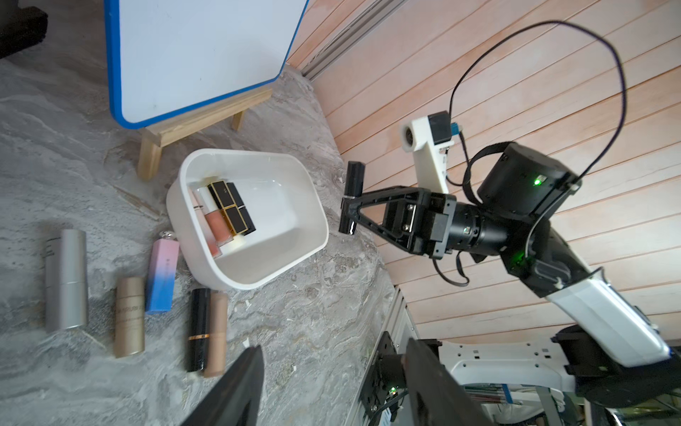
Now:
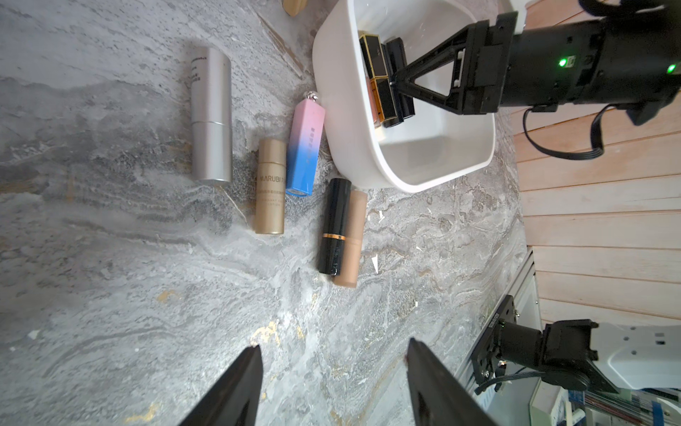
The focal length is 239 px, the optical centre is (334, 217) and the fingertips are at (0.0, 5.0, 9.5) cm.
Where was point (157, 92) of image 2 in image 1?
[10, 269]
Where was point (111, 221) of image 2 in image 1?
out of view
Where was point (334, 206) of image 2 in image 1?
[195, 312]
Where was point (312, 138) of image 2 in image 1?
[167, 267]
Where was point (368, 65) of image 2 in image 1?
[217, 201]
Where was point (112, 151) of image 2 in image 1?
out of view
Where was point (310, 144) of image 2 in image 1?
[166, 271]
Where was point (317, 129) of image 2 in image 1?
[172, 259]
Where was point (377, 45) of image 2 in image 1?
[223, 186]
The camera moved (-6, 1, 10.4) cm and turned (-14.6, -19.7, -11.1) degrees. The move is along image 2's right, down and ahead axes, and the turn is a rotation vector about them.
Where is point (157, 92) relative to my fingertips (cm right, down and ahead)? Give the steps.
Same point in image 1: (10, 269)
Lens distortion: small, but non-square pixels can throw off triangulation
Depth ≈ 14.1 cm
Right of the camera ≈ -10.5 cm
Down from the camera ≈ -7.0 cm
Offset = (right, down, depth) − fingertips = (-10.5, -7.0, 14.1) − (0.0, 5.0, 9.5) = (-10.5, -12.0, 4.6) cm
Between the fingers? no
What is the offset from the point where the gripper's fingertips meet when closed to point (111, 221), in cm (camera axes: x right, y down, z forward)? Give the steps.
Same point in image 1: out of view, so can't triangulate
Depth ≈ 12.7 cm
Right of the camera = (x − centre x) × depth / focal length = (111 − 334) × 12.7 / 239 = -11.8 cm
Down from the camera = (y − centre y) × depth / focal length = (221 − 217) × 12.7 / 239 = 0.2 cm
Offset = (right, down, depth) − fingertips = (-11.8, 0.2, 12.7) − (0.0, 5.0, 9.5) = (-11.8, -4.8, 3.2) cm
Between the fingers? no
